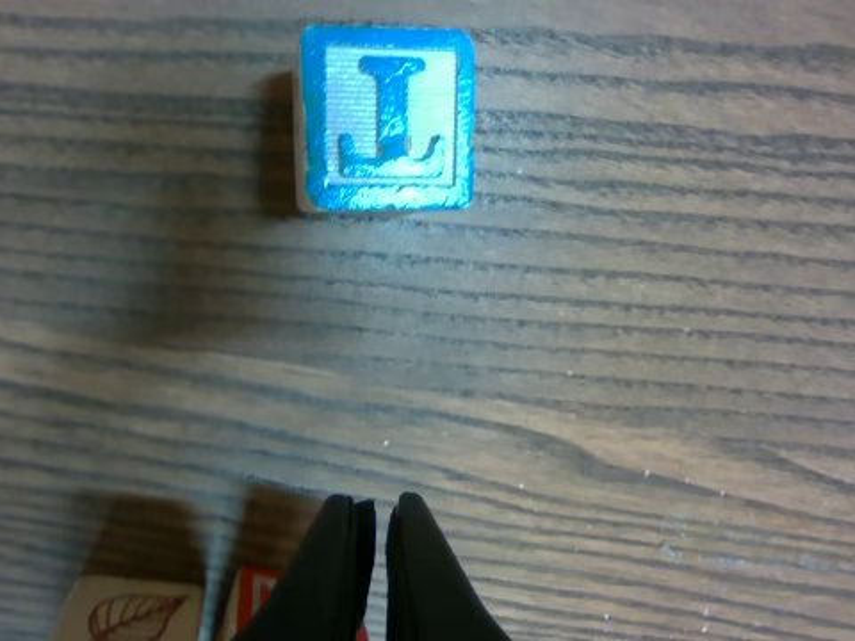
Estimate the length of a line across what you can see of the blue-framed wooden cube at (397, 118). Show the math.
Real span ~ 3.0 cm
Edge pixels: (298, 118), (472, 118)
Span in the image = 472 - 298 = 174 px
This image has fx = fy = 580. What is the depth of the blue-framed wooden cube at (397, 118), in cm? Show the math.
Depth = focal length * real span / span in the image = 580 * 3.0 / 174 = 10.0 cm
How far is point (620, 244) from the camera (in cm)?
13.9
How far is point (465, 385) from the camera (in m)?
0.139
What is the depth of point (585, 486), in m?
0.149
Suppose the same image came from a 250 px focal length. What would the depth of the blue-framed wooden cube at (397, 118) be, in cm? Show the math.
Depth = focal length * real span / span in the image = 250 * 3.0 / 174 = 4.3 cm
